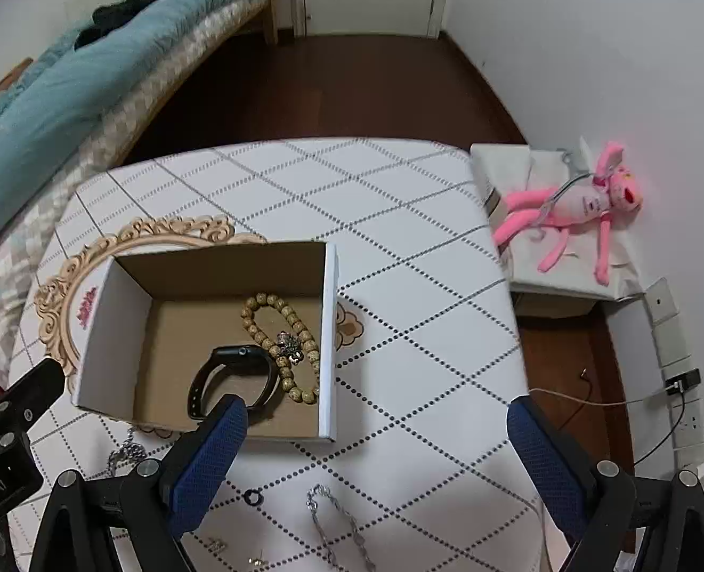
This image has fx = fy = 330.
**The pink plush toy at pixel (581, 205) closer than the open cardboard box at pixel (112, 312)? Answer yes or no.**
no

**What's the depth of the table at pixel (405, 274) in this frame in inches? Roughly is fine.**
The depth is 11 inches.

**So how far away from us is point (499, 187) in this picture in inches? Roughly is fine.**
I'd say 27 inches.

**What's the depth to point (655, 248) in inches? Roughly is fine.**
Close to 18 inches.

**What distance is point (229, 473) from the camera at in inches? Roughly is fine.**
8 inches from the camera.

